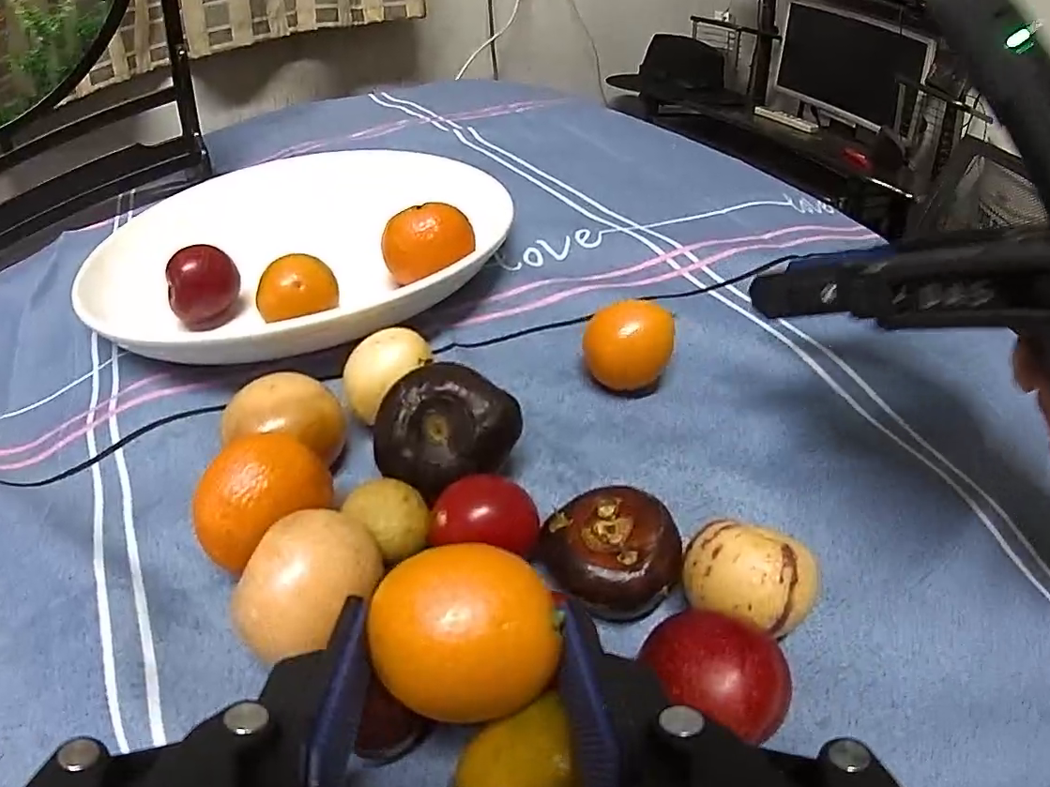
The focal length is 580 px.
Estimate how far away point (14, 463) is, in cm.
21.1
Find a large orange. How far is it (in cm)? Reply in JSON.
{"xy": [427, 238], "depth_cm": 25.4}
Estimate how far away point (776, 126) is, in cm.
88.1
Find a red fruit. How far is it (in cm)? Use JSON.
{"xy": [720, 666], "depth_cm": 11.2}
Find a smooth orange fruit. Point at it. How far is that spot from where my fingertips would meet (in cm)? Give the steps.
Where the fingertips would meet: at (460, 614), depth ~ 13.1 cm
Smooth orange fruit: at (464, 641), depth ~ 10.0 cm
Forward = object depth - fingertip depth = 10.0 - 13.1 = -3.1 cm
Right of the fingertips ~ 0.1 cm
Down from the fingertips ~ -0.3 cm
Distance = sqrt(forward**2 + right**2 + down**2) = sqrt((-3.1)**2 + 0.1**2 + (-0.3)**2) = 3.1 cm
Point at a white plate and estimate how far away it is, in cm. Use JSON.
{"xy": [328, 204], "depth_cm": 36.4}
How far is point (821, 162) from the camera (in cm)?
78.6
